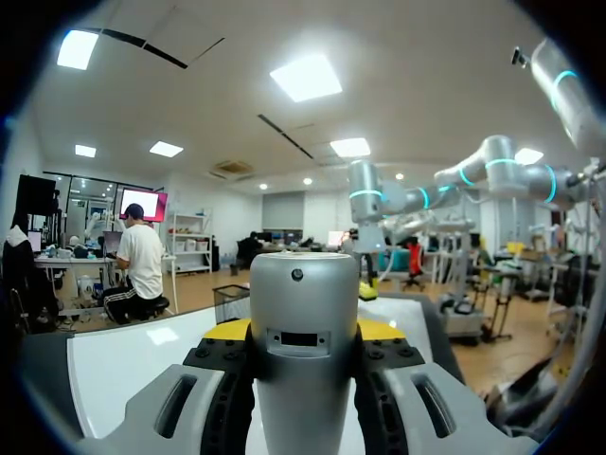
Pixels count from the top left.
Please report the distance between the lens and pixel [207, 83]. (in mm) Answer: 1548 millimeters
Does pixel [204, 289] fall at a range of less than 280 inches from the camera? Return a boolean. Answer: true
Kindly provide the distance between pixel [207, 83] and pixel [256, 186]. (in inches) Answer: 154.5 inches
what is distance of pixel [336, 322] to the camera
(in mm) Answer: 75 millimeters
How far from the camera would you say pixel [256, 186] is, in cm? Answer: 544.5 centimeters
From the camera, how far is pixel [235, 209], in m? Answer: 5.757 meters
